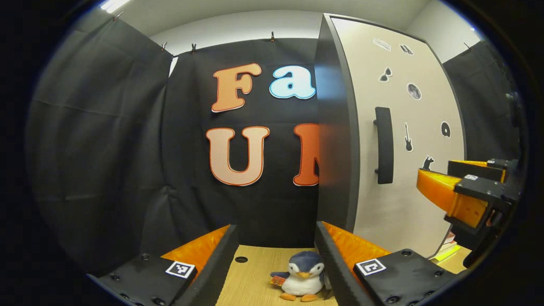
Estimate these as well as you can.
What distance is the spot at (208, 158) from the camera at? Its depth is about 758 mm.
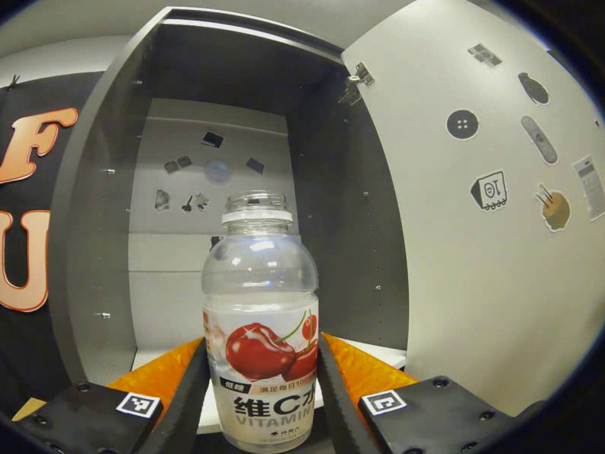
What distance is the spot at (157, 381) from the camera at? Its depth is about 76 mm.
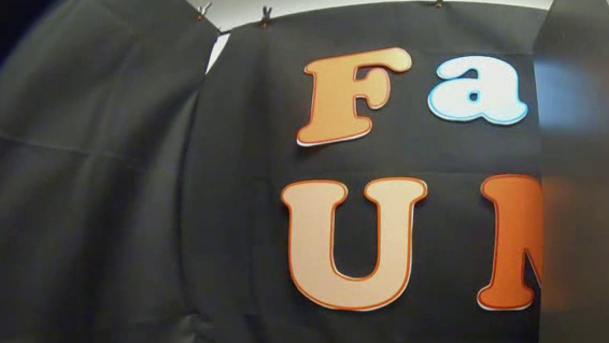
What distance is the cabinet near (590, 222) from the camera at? Its depth is about 259 mm.
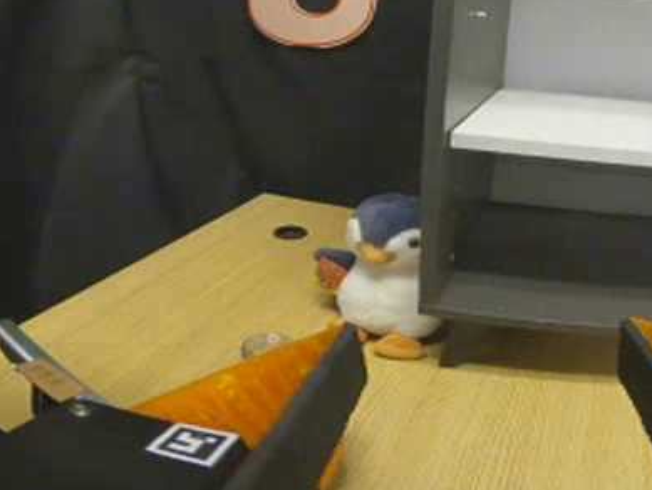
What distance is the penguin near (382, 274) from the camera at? Its depth is about 576 mm.
